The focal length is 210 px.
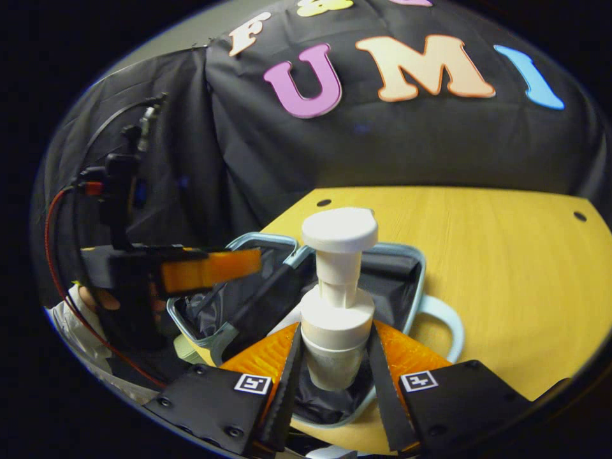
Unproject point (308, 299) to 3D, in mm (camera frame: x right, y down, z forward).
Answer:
(1, 47, 112)

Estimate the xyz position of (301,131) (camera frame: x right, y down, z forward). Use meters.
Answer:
(-0.028, -0.421, 0.686)

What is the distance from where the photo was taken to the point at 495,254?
0.27m

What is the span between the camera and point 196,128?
0.76 metres

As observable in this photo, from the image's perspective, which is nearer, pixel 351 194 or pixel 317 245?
pixel 317 245

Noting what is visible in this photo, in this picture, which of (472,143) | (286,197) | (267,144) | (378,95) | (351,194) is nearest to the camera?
(472,143)

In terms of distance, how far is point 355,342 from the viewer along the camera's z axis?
0.10 m

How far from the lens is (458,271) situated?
0.929 feet

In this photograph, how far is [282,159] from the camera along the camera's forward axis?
2.677ft

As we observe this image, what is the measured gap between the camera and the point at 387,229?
0.47 meters

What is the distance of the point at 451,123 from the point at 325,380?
70.4cm

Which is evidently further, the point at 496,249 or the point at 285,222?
the point at 285,222

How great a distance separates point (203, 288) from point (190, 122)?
3.278 ft

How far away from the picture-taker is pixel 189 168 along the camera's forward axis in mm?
774

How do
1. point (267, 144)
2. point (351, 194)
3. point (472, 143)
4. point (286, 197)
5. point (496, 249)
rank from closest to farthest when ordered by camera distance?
point (496, 249), point (472, 143), point (351, 194), point (267, 144), point (286, 197)

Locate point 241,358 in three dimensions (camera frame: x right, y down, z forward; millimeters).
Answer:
(-40, 80, 87)

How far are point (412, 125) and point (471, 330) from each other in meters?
0.61

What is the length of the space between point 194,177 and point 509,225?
1.14 m

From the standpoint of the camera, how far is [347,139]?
2.044 feet

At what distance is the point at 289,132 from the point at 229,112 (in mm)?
389

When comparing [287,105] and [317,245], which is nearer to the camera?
[317,245]

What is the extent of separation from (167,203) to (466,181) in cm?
111.7

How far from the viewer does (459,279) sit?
26.7 centimetres
